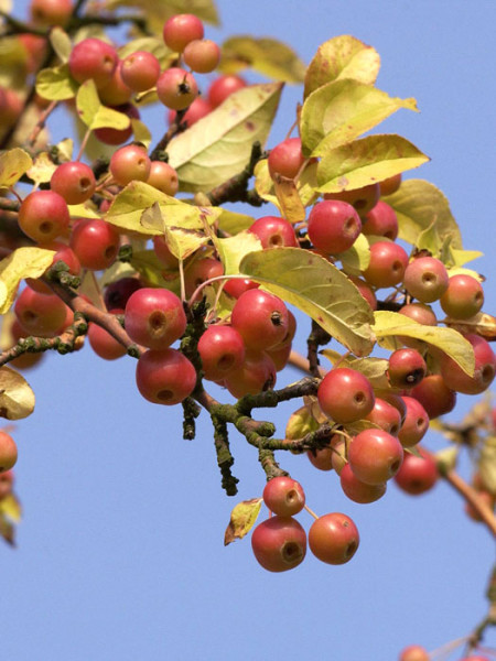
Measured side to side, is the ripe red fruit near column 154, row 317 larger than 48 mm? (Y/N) N
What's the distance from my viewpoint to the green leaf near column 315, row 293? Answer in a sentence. In camera coordinates, the green leaf near column 315, row 293 has a depth of 531 mm.
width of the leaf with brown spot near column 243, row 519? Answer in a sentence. In reality, the leaf with brown spot near column 243, row 519 is 9 mm wide.
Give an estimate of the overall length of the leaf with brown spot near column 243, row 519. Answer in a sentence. In real life, the leaf with brown spot near column 243, row 519 is about 21 mm long.
